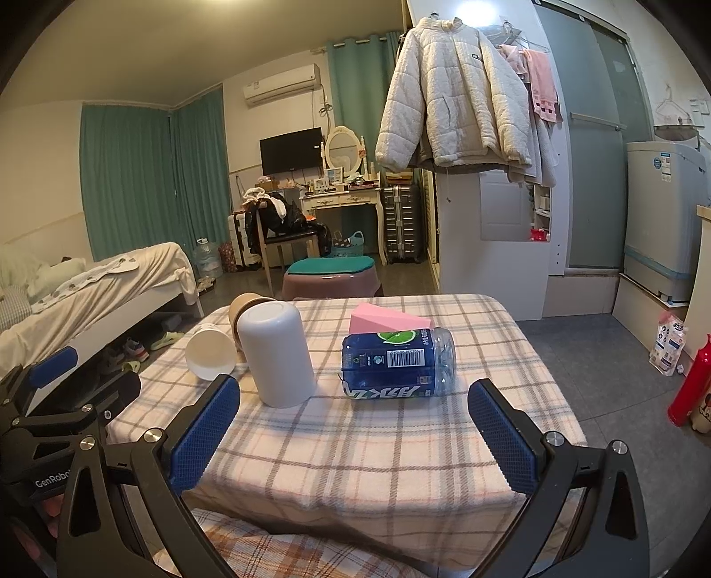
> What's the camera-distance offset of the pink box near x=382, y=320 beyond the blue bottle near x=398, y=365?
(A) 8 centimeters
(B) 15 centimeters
(A)
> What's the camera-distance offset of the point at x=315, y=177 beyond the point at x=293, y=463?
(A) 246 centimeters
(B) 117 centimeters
(A)
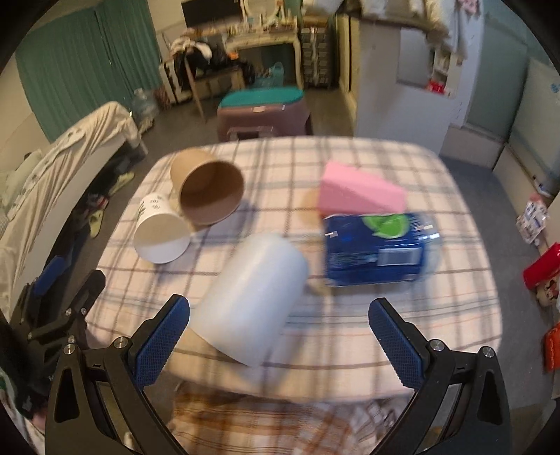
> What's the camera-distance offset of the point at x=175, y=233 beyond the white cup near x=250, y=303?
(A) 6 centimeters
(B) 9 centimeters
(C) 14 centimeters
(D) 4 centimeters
(B)
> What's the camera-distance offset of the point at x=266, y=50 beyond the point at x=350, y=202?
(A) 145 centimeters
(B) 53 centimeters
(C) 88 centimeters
(A)
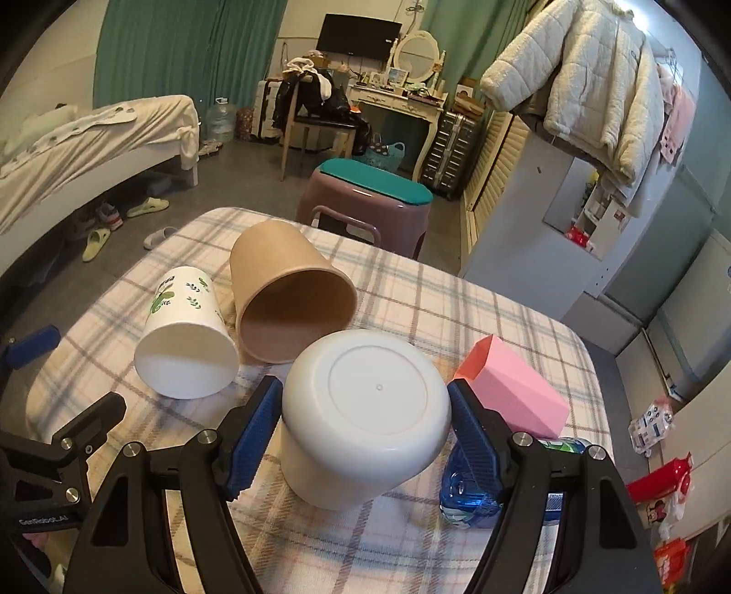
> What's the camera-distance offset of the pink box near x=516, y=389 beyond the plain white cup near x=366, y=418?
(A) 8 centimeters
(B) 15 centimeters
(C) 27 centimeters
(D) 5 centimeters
(A)
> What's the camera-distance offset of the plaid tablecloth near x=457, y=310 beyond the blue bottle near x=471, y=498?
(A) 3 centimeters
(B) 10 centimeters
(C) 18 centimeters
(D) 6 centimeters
(C)
